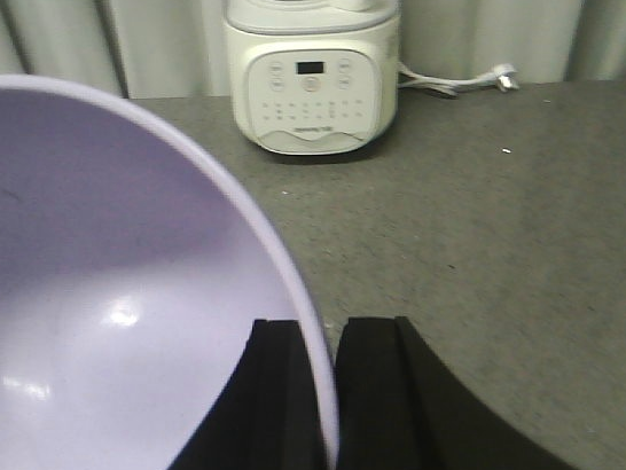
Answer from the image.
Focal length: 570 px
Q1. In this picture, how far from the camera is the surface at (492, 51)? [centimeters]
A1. around 78.5 cm

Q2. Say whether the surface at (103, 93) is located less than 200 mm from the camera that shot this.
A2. yes

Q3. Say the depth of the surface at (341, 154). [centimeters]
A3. around 70.3 cm

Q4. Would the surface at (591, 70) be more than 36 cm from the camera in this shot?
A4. yes

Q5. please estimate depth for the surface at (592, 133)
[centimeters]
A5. around 70.8 cm

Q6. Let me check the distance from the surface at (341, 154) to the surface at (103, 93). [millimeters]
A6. around 599 mm

